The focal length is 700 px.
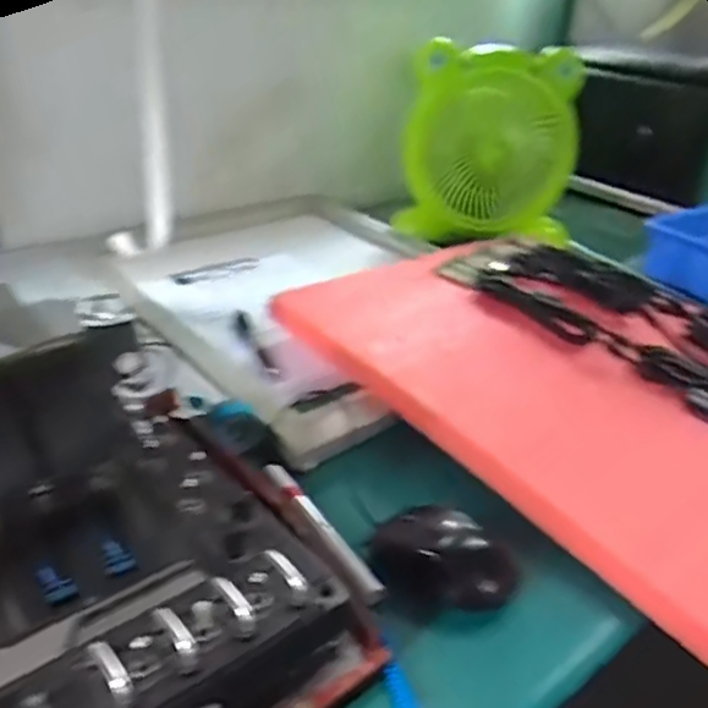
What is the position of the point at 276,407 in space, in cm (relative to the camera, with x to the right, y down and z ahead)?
(-6.6, 4.6, 60.1)

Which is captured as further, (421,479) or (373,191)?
(373,191)

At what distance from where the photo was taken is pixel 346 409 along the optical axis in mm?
565

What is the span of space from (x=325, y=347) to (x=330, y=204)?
470 mm

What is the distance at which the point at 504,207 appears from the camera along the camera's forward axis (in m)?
1.00

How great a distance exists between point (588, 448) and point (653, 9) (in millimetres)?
1165

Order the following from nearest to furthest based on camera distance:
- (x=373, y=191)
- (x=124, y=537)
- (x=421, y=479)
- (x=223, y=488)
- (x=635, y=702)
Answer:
(x=124, y=537) → (x=223, y=488) → (x=421, y=479) → (x=373, y=191) → (x=635, y=702)

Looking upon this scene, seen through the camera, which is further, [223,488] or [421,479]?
[421,479]

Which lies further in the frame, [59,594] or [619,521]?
[619,521]

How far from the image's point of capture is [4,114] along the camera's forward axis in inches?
31.15

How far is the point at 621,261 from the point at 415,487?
687 mm

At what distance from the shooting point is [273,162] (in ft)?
3.61

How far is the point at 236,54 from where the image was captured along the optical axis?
106.5cm

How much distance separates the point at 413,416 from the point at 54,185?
540 millimetres

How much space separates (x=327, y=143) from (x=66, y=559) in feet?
2.73

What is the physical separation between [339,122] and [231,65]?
18.7 cm

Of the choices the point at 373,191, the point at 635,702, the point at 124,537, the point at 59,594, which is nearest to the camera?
the point at 59,594

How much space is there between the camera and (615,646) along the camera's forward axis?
0.45 m

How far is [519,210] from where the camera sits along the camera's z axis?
101.0 centimetres

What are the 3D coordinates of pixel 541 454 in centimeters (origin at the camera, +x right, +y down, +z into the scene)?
(20.6, 11.0, 77.1)

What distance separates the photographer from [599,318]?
77.4 cm

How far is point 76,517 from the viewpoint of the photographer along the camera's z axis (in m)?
0.40

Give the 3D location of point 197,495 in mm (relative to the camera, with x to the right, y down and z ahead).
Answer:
(-96, 87, 430)
